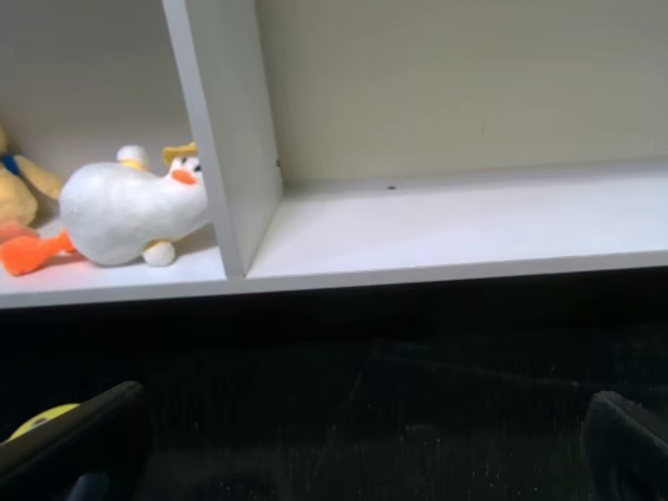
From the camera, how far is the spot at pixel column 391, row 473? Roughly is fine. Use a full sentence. Seen from the camera, the spot at pixel column 391, row 473 lies at a depth of 264 millimeters.
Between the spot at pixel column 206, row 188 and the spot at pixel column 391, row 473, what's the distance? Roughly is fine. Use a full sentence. Going straight from the spot at pixel column 206, row 188 to the spot at pixel column 391, row 473 covers 208 millimeters.
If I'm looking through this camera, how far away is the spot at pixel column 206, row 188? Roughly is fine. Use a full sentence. Measured from the camera, the spot at pixel column 206, row 188 is 296 millimeters away.
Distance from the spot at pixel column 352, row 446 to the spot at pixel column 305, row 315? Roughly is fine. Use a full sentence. The Euclidean distance from the spot at pixel column 305, row 315 to the spot at pixel column 352, row 446 measures 148 millimeters.
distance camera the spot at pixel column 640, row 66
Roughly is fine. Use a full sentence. Seen from the camera, the spot at pixel column 640, row 66 lies at a depth of 427 millimeters.
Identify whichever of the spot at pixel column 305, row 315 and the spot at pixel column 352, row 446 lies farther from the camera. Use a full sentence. Between the spot at pixel column 352, row 446 and the spot at pixel column 305, row 315, the one that lies farther from the camera is the spot at pixel column 305, row 315.
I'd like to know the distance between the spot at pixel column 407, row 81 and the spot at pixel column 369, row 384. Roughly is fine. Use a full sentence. A straight line from the spot at pixel column 407, row 81 to the spot at pixel column 369, row 384 would be 289 millimeters long.
